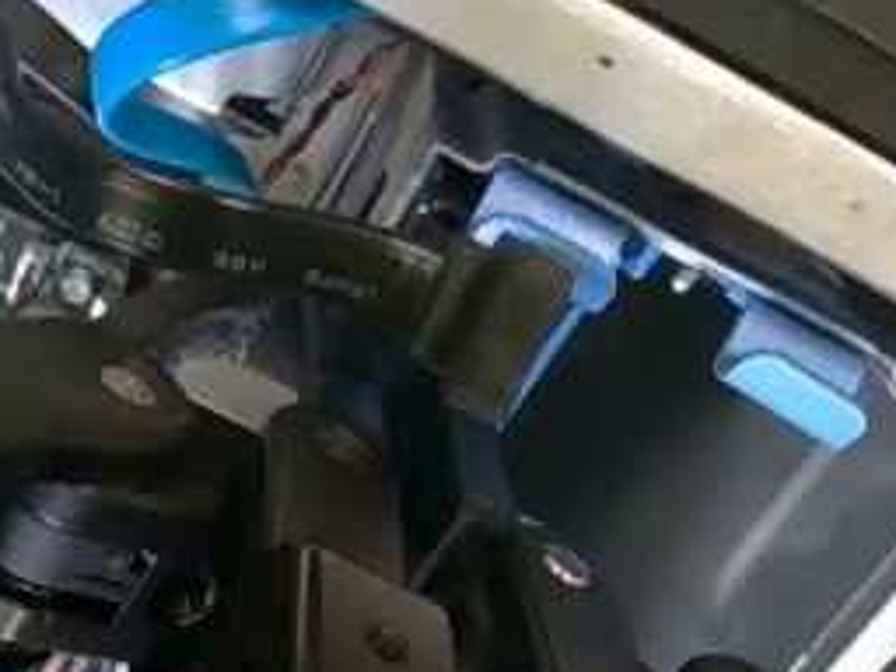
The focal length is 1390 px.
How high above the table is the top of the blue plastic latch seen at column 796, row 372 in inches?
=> approx. 6.2 in
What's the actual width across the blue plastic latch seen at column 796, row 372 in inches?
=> approx. 0.4 in
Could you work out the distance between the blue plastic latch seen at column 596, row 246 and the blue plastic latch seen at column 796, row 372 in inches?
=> approx. 1.0 in
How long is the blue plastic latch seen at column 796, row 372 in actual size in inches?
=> approx. 0.6 in
